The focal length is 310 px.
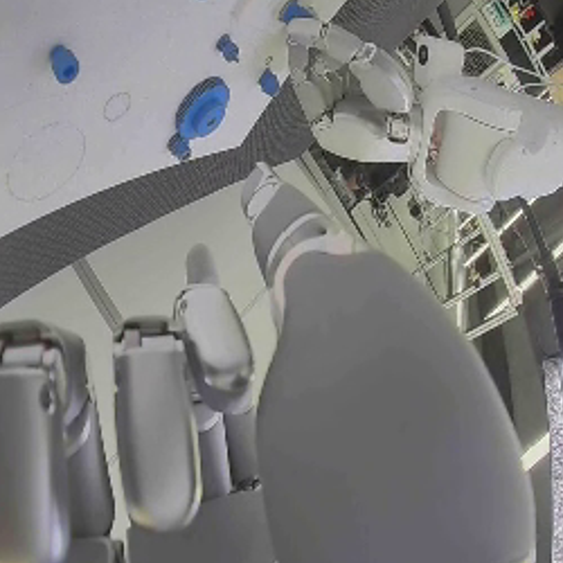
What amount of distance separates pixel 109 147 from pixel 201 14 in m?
0.116

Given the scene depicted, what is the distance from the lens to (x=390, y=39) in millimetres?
514

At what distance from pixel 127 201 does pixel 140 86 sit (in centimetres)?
14.8

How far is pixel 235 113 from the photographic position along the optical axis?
36.2 centimetres

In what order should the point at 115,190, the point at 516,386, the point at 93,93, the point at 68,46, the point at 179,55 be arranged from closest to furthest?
the point at 68,46 → the point at 93,93 → the point at 179,55 → the point at 115,190 → the point at 516,386

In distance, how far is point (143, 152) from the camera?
276mm

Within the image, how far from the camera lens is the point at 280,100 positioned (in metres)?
0.428

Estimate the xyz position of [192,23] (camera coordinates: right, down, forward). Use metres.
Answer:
(-0.066, -0.155, 0.193)

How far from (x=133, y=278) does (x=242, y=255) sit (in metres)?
0.513

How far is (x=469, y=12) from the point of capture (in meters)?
2.147

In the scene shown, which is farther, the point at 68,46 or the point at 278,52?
the point at 278,52

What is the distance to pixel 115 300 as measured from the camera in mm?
1023

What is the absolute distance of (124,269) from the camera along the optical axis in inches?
42.60

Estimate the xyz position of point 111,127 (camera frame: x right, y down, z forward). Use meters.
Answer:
(-0.136, -0.102, 0.213)

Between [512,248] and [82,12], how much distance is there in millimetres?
4156

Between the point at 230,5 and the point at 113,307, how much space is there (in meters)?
1.013

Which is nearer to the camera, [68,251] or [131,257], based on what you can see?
[68,251]

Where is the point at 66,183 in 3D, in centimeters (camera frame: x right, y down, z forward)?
(-18.0, -6.9, 21.4)

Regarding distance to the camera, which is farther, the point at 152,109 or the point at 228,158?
the point at 228,158

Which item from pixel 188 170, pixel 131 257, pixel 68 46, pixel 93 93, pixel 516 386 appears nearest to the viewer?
pixel 68 46

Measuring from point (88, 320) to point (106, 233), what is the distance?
0.765m

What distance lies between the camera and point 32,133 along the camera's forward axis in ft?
0.495

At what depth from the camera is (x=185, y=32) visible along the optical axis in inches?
7.72
